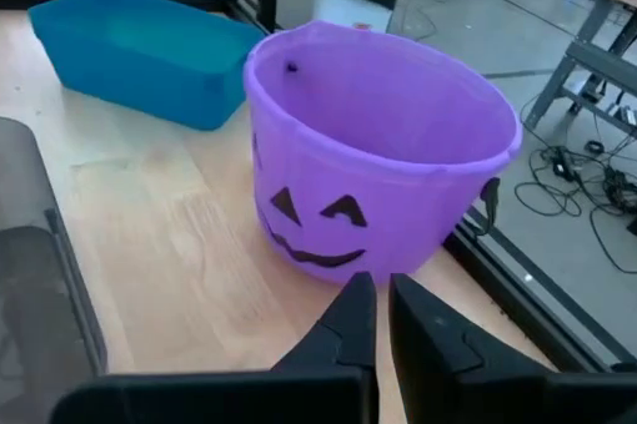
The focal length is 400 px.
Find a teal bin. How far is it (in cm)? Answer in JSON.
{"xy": [138, 56], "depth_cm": 35.3}
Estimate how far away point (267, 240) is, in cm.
31.5
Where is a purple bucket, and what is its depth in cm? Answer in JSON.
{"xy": [374, 168], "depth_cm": 19.6}
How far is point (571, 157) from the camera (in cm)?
223.7
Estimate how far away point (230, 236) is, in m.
0.311
